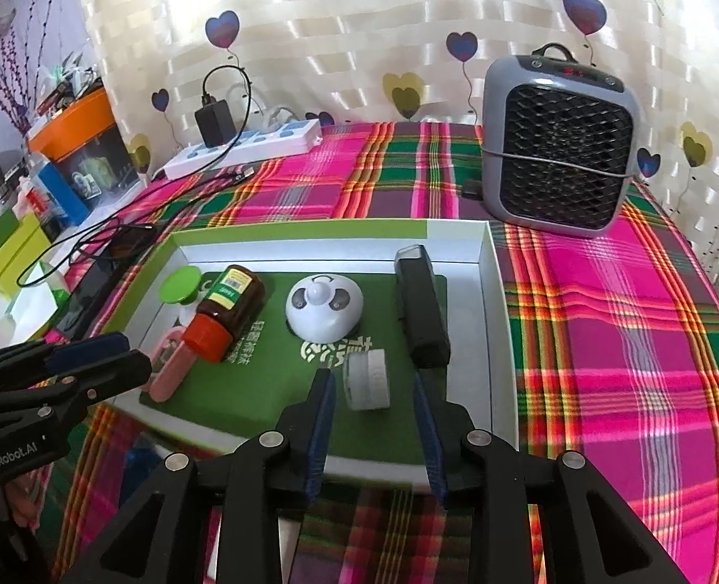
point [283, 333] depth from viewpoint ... 0.184 m.
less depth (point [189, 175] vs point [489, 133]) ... Point [489, 133].
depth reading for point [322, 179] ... 0.317 m.
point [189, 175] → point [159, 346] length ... 0.342 m.
